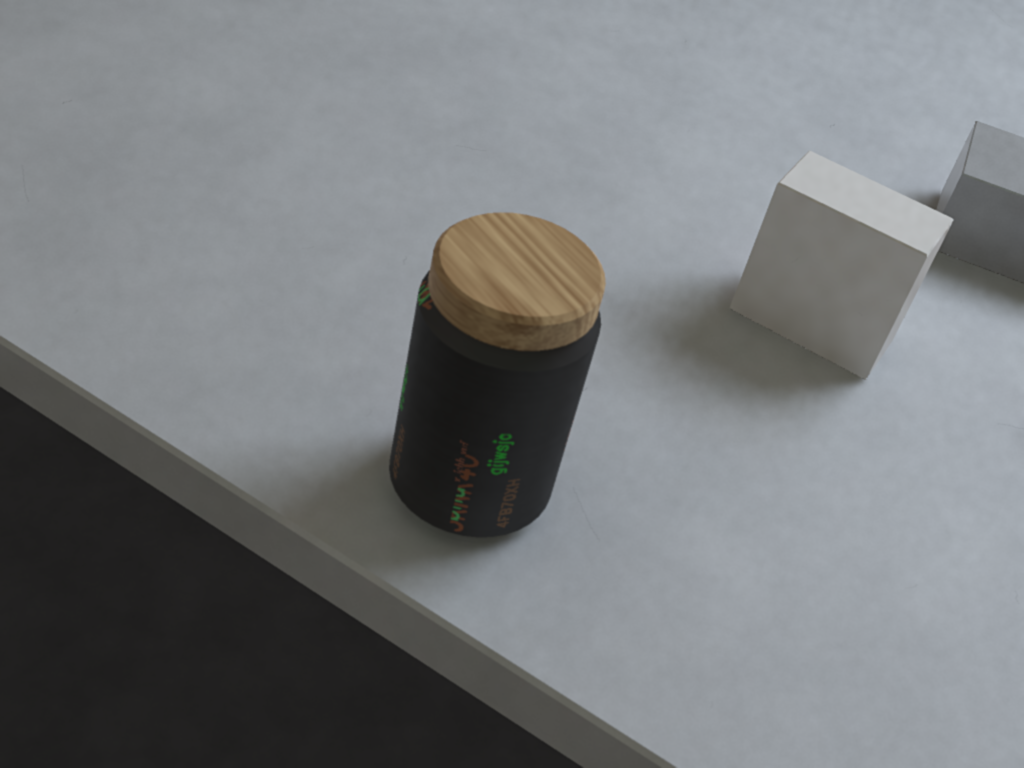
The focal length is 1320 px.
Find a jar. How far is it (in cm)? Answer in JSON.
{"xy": [494, 372], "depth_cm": 43.8}
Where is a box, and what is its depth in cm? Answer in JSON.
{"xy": [838, 262], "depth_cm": 58.8}
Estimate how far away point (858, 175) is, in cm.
60.0
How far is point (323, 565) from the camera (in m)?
0.492
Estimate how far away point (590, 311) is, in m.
0.438
